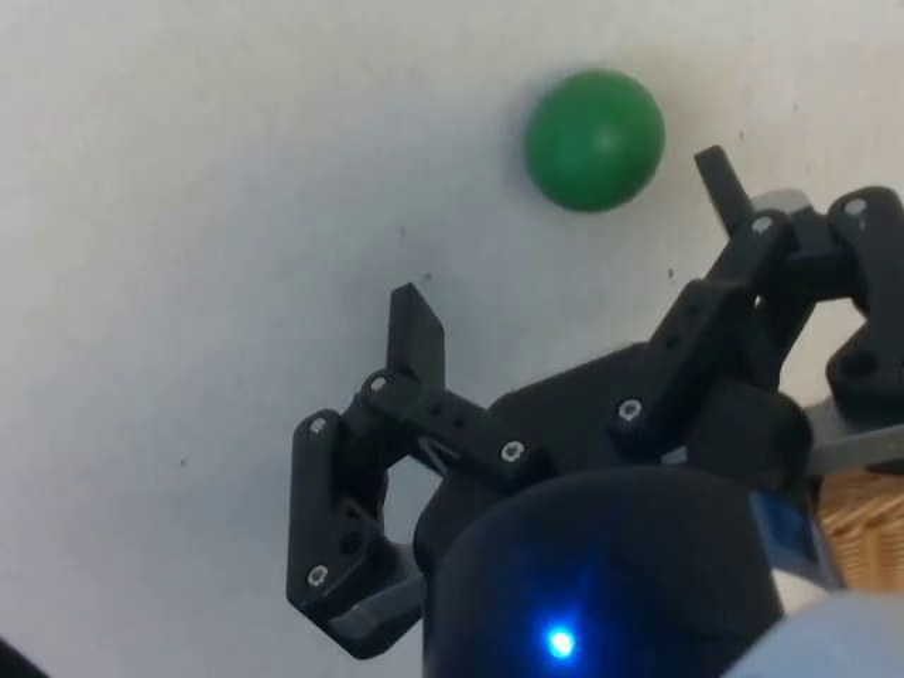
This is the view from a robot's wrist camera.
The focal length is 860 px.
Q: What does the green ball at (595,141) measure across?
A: The green ball at (595,141): about 1.6 inches.
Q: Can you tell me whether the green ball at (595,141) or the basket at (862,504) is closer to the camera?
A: The green ball is closer to the camera.
